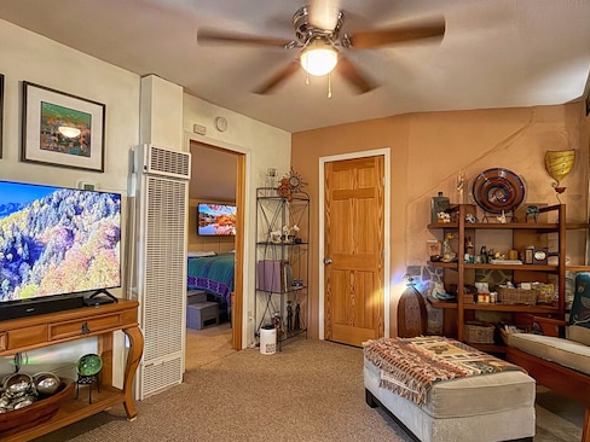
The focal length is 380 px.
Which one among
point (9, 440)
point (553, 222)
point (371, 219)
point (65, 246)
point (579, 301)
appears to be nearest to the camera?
point (9, 440)

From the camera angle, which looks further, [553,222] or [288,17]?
[553,222]

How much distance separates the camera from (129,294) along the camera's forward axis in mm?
2917

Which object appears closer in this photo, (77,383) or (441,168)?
(77,383)

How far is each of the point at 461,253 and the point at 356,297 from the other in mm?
1316

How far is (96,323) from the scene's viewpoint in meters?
2.35

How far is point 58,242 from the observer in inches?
91.4

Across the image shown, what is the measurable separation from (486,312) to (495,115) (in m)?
1.91

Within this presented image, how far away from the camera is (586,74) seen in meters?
2.86

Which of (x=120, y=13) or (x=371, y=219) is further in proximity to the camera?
(x=371, y=219)

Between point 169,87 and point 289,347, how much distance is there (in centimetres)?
281

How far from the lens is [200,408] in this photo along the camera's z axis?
8.72 feet

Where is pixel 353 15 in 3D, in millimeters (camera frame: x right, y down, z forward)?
(334, -1161, 2185)

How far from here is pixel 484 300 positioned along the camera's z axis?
3.39 metres

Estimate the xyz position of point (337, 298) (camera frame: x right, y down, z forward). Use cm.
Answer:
(50, 91, 437)

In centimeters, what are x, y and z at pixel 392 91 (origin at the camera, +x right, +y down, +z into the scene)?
(84, -112, 331)

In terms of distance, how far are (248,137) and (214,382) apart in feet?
8.07

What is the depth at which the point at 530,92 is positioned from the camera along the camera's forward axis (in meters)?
3.24

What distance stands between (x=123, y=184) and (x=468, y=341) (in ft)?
10.5

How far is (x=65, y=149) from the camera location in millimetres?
2614

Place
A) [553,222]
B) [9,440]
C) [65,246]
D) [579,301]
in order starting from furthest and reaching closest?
[553,222] → [579,301] → [65,246] → [9,440]

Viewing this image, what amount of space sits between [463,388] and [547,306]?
1.82 metres

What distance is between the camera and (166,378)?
3000mm
